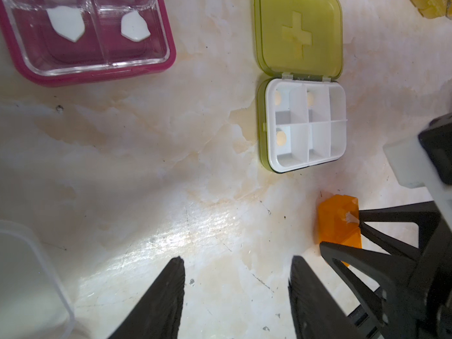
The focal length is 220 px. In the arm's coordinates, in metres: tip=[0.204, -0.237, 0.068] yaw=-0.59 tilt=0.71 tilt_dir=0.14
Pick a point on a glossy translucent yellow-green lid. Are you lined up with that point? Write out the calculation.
Glossy translucent yellow-green lid: pixel (298, 18)
Spot straight below the gripper: (187, 230)
Gap right in the picture ≈ 0.096 m
Gap up in the picture ≈ 0.152 m
Picture right, in the arm's axes = (cos(yaw), sin(yaw)) = (cos(-0.59), sin(-0.59)) = (0.831, -0.556)
Picture up, in the arm's axes = (-sin(yaw), cos(yaw)) = (0.556, 0.831)
Move = gap right × picture right + gap up × picture up = 0.096 × (0.831, -0.556) + 0.152 × (0.556, 0.831) = (0.164, 0.073) m
Target = tip + move = (0.204, -0.237) + (0.164, 0.073) = (0.368, -0.164) m
Distance to move = √(0.164² + 0.073²) = 0.180 m
Lined up (within 0.02 m)? 0.180 ≥ 0.02, so no
